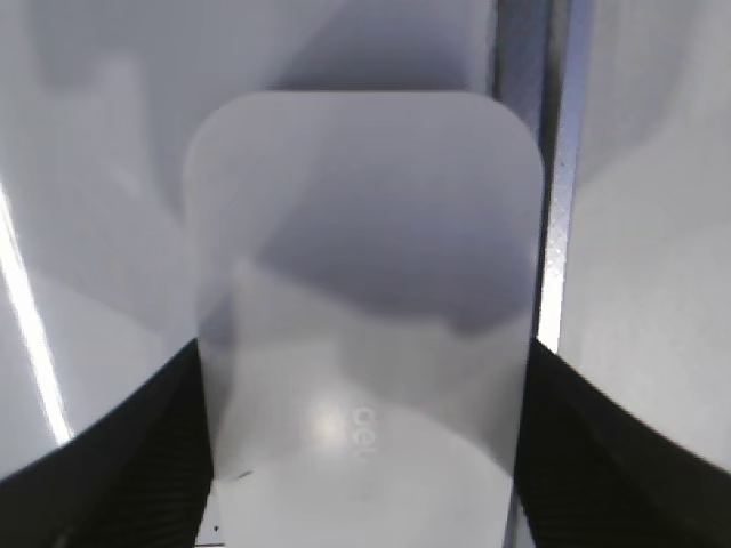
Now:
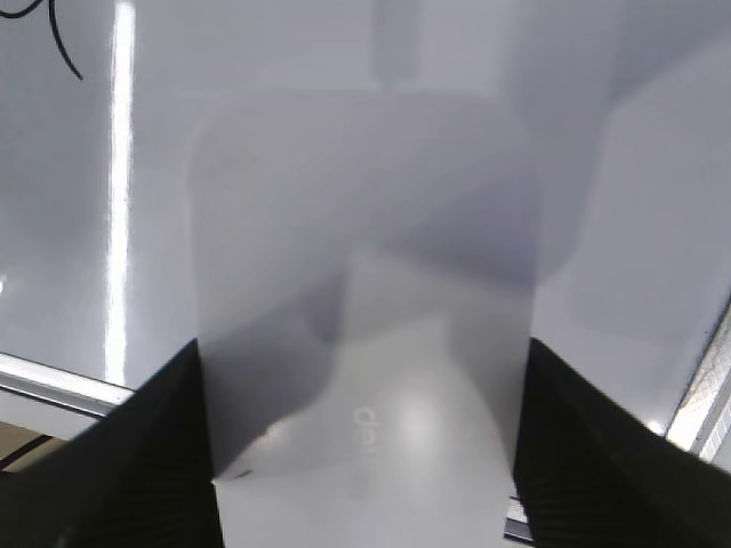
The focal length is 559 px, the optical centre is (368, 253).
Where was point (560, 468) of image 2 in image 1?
on the gripper
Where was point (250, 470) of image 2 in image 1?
moved
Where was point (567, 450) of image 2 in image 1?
on the gripper
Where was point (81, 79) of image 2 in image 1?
out of view
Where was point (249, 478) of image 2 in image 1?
moved
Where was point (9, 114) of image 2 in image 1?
out of view
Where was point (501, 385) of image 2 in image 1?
moved
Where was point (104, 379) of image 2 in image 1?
out of view
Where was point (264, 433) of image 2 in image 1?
moved
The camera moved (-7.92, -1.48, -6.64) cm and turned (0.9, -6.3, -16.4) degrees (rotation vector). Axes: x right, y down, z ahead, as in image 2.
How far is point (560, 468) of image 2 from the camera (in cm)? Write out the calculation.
In image 1: it moves with the camera, so can't triangulate
Depth by eye ≈ 8.9 cm
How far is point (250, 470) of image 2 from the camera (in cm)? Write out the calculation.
In image 1: it moved, so can't triangulate
Depth by eye ≈ 11.4 cm
